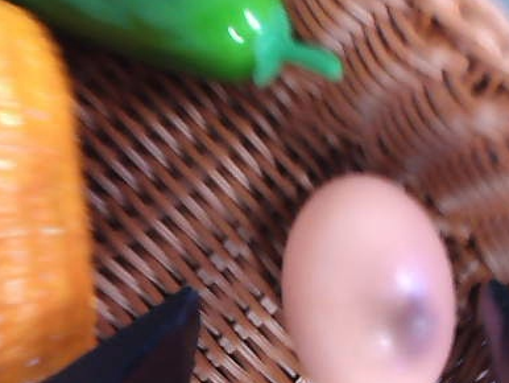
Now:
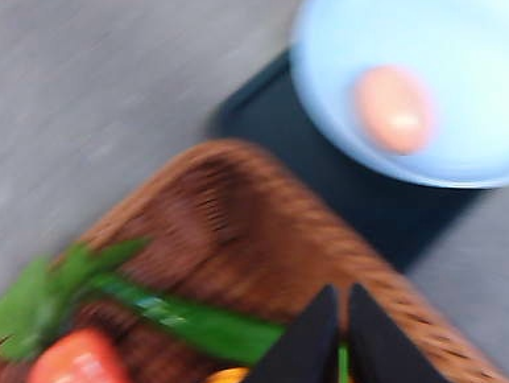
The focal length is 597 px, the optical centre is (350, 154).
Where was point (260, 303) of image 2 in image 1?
out of view
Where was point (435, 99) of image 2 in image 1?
out of view
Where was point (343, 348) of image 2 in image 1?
on the gripper
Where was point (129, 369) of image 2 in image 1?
out of view
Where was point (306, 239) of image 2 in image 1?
out of view
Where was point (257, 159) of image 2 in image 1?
out of view
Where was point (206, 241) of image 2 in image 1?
out of view
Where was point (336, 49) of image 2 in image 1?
out of view
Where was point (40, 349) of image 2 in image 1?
out of view
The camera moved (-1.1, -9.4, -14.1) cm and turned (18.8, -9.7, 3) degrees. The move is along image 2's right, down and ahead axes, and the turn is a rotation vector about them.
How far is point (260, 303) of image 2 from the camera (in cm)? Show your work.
In image 1: out of view, so can't triangulate
Depth by eye ~ 35.0 cm
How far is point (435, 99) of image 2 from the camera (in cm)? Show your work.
In image 1: out of view, so can't triangulate
Depth by eye ~ 39.9 cm
